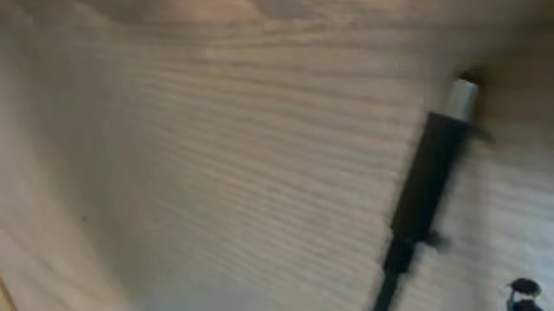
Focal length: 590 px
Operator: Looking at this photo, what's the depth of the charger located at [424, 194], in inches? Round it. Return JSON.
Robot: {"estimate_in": 4}
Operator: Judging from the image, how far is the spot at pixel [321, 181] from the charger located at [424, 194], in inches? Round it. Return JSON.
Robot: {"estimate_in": 2}
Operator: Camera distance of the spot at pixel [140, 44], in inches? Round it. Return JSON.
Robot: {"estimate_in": 8}
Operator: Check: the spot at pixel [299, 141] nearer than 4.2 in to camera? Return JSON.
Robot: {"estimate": false}
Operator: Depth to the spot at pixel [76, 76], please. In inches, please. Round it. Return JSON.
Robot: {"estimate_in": 10}
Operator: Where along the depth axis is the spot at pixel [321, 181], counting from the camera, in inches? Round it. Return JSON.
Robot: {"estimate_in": 6}
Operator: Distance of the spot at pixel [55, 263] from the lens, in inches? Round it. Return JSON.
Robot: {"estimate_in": 18}
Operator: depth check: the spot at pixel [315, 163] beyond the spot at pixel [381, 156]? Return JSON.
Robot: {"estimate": true}
